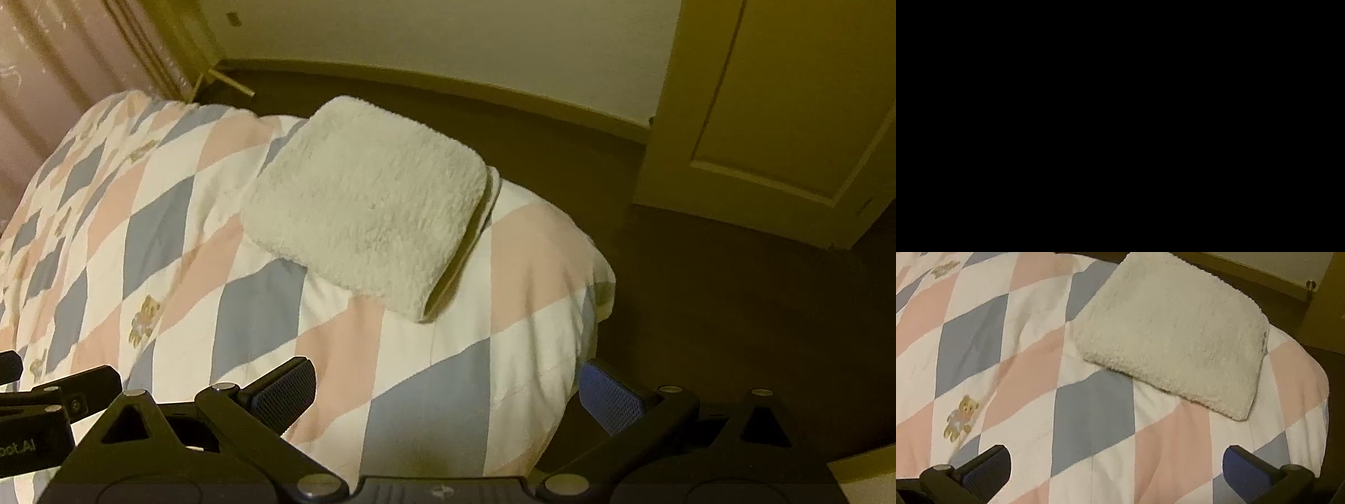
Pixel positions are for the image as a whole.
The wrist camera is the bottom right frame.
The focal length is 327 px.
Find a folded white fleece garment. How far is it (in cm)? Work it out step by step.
Pixel: (1174, 329)
Edge pixels: (1096, 294), (1263, 361)
Apparent size = √((1263 - 1096)² + (361 - 294)²) = 180 px
Real size ≈ 28.4 cm
Depth = focal length × real size / apparent size = 327 × 28.4 / 180 = 51.6 cm
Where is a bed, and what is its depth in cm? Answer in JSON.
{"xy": [957, 335], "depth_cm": 53.8}
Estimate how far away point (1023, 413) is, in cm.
48.1
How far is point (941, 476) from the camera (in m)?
0.085
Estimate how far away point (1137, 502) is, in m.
0.416
